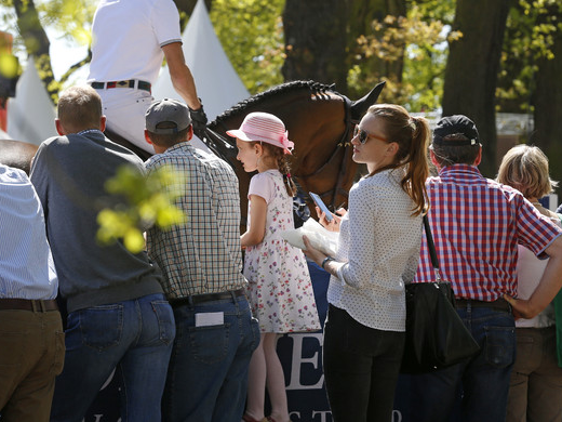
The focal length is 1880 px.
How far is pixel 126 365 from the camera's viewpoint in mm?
7411

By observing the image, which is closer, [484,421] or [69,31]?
[69,31]

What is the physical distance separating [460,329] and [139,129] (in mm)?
3879

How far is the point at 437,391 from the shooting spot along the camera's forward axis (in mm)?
7894

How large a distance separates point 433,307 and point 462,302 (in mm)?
552

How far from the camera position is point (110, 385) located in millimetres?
8844

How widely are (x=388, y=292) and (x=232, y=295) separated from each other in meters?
0.73

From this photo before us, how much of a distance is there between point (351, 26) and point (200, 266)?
24.3 m

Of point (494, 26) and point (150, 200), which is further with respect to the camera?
point (494, 26)

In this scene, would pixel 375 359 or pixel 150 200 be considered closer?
pixel 150 200

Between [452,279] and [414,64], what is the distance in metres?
38.1

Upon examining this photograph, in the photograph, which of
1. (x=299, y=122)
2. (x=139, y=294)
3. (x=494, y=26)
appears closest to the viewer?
(x=139, y=294)

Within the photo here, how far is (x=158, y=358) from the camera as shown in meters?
7.36

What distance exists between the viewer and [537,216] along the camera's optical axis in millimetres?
8077

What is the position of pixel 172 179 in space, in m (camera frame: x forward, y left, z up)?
(2.51, 0.15, 0.04)

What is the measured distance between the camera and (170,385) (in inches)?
305

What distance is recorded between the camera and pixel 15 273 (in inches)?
275

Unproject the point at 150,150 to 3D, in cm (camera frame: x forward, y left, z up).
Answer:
(1088, 76, 35)

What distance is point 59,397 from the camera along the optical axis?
742 centimetres

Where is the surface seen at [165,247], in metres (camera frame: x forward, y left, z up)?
(7.66, 0.47, -0.15)

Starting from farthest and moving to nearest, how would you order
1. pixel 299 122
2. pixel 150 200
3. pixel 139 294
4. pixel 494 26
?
pixel 494 26 → pixel 299 122 → pixel 139 294 → pixel 150 200

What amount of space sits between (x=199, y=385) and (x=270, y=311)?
167cm

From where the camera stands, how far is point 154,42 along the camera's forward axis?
427 inches
